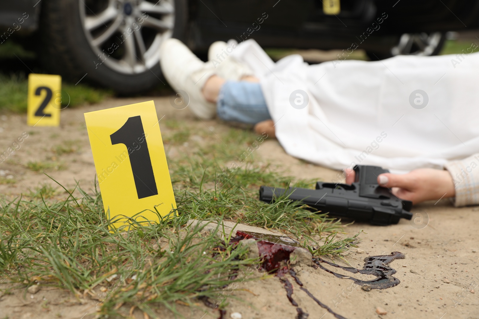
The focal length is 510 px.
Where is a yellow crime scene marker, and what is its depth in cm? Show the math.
Pixel: (130, 163)
Edges: (118, 106), (144, 220)
Apparent size = √((144 − 118)² + (220 − 106)²) = 117 px
Actual size ≈ 14.0 cm
Distance = focal length × actual size / apparent size = 510 × 14.0 / 117 = 61.0 cm
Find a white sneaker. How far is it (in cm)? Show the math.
Pixel: (187, 75)
Edges: (167, 39), (211, 117)
Apparent size = √((211 − 167)² + (117 − 39)²) = 90 px
Actual size ≈ 19.7 cm
Distance = focal length × actual size / apparent size = 510 × 19.7 / 90 = 111.6 cm
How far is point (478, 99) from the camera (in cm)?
81.2
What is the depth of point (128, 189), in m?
0.615
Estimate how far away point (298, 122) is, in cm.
95.3
